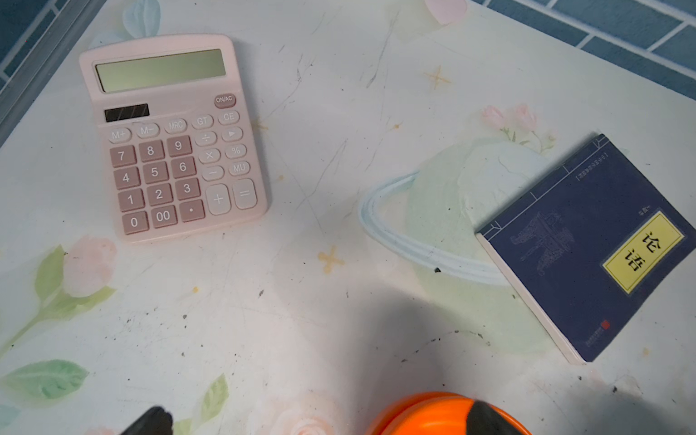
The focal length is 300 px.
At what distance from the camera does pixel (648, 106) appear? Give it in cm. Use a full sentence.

Seen from the camera, pixel (648, 106) lies at a depth of 38.9 centimeters.

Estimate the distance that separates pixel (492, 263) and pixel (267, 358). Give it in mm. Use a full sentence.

The segment joining pixel (492, 263) and pixel (267, 358) has a length of 210 millimeters.

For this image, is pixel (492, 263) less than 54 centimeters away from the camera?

yes

